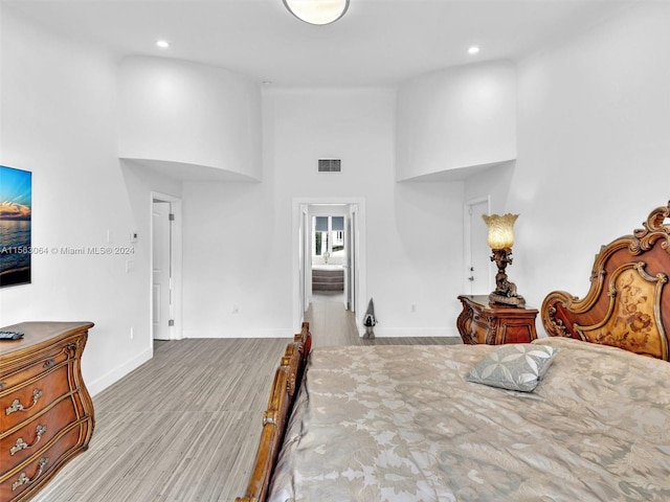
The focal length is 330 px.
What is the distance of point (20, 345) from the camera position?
1.85 metres

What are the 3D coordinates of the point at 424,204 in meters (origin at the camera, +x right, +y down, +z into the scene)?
(1.30, -0.68, 4.79)

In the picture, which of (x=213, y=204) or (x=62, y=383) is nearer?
(x=62, y=383)

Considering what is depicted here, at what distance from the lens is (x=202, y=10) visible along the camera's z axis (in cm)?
269

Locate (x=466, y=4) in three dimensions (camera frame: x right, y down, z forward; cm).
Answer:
(106, -198, 265)

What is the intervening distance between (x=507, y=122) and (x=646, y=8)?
4.72ft

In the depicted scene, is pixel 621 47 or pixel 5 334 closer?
pixel 5 334

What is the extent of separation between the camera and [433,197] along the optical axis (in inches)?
189

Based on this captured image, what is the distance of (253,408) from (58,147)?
8.87 ft

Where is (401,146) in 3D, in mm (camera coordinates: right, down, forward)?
(922, -1445, 4562)

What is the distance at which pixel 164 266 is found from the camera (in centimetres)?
470

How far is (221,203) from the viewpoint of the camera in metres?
4.78

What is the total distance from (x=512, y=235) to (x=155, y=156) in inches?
145

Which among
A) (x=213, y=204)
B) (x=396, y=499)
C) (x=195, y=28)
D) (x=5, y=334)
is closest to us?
(x=396, y=499)

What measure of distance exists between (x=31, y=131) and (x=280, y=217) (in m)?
2.78

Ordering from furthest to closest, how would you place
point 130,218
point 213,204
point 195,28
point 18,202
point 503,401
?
point 213,204 > point 130,218 > point 195,28 > point 18,202 > point 503,401

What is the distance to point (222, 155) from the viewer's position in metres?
3.84

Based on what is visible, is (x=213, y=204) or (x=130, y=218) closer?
(x=130, y=218)

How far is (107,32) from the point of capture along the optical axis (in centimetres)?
294

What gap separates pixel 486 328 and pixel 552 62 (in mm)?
2545

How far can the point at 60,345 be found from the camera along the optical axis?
2074 mm

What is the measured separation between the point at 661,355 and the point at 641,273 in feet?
1.46

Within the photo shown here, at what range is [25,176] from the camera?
7.84ft
